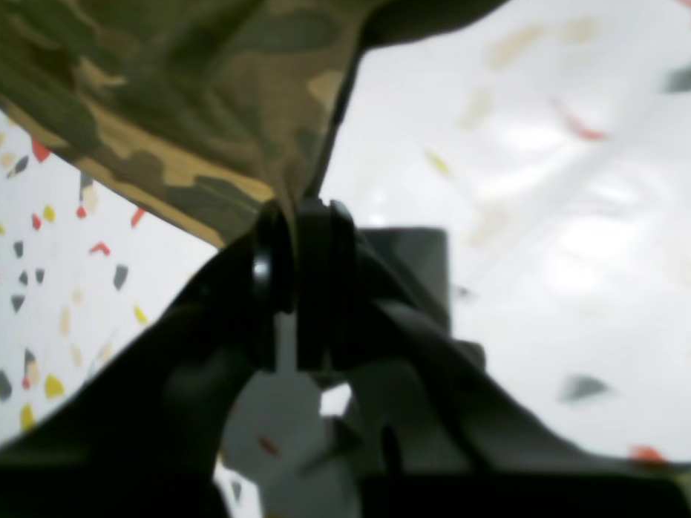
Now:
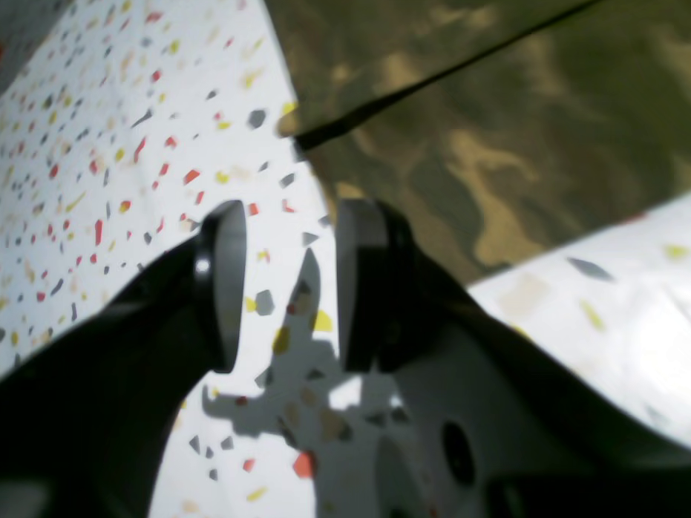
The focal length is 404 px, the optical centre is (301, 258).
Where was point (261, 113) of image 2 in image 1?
out of view
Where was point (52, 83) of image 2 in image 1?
out of view
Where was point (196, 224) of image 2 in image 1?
out of view
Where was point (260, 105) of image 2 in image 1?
out of view
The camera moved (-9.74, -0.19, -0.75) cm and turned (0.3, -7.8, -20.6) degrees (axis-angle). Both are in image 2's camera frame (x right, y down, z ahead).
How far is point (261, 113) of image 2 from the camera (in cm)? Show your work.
In image 1: out of view, so can't triangulate
Depth ≈ 25.3 cm
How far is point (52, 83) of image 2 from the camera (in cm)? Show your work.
In image 1: out of view, so can't triangulate
Depth ≈ 43.2 cm
